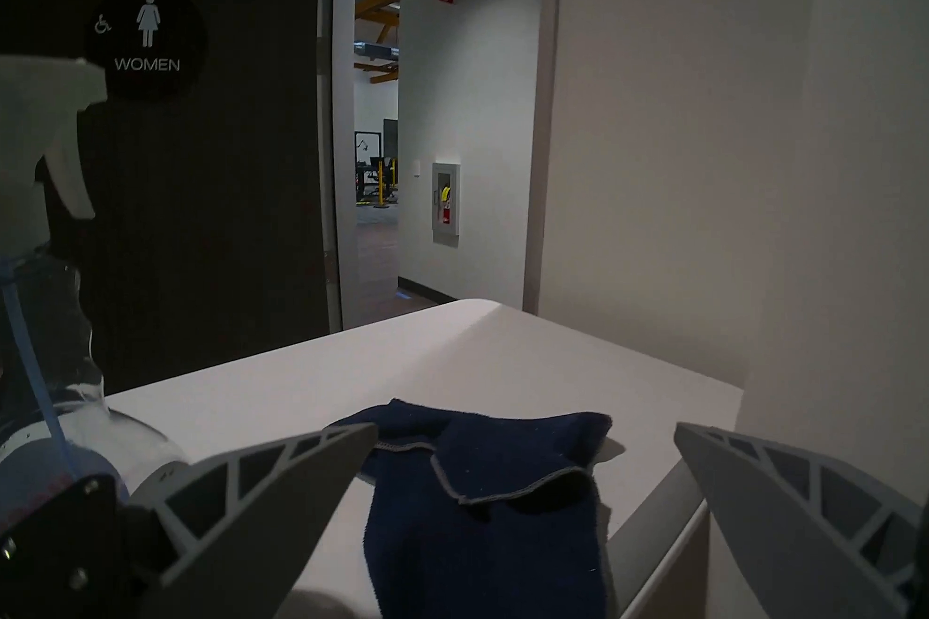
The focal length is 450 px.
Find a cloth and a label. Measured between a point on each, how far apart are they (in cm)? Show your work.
Cloth: pixel (481, 545), depth ≈ 25.8 cm
Label: pixel (144, 35), depth ≈ 85.5 cm
Difference across the image ≈ 114.8 cm
Depth difference = 85.5 − 25.8 = 59.7 cm
Distance = √(difference across the image² + depth difference²) = √(114.8² + 59.7²) = 129.4 cm
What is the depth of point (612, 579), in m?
0.264
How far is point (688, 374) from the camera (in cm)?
54.5
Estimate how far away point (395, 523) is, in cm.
27.3
